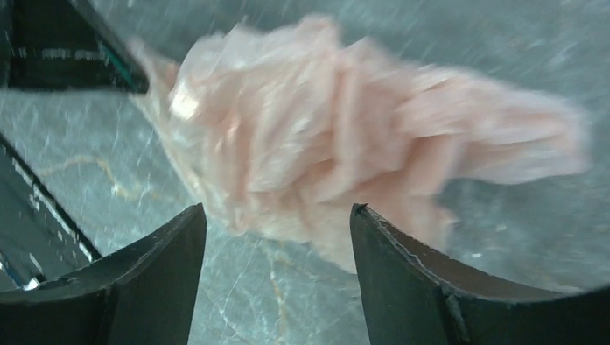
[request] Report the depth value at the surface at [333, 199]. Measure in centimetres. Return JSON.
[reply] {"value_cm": 21.1}
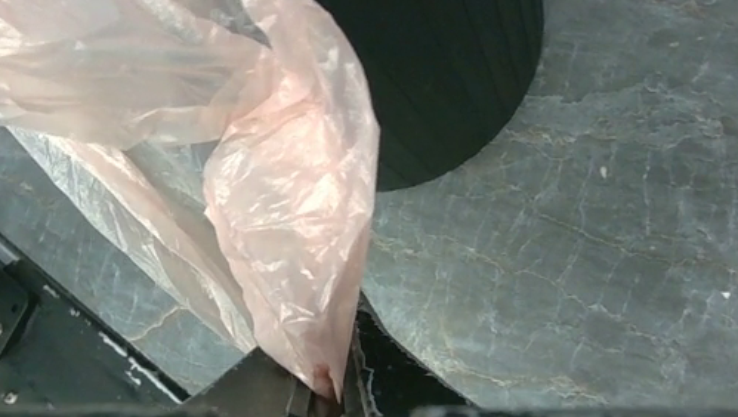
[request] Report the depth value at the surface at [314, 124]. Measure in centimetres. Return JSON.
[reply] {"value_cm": 10.4}
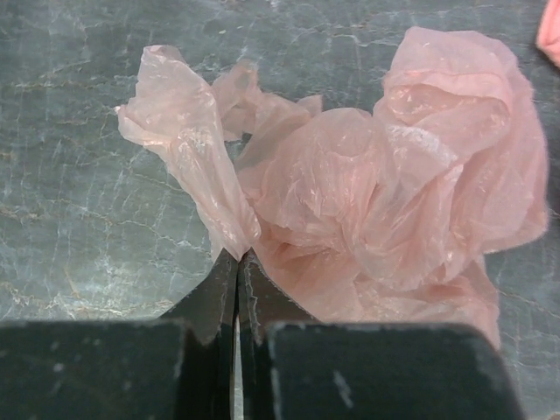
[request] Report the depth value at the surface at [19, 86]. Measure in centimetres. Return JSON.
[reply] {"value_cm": 23.6}
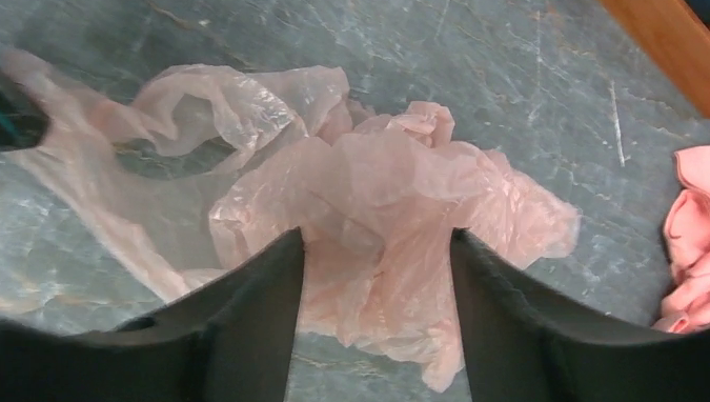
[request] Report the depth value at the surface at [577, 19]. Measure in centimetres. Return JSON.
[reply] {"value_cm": 33.6}
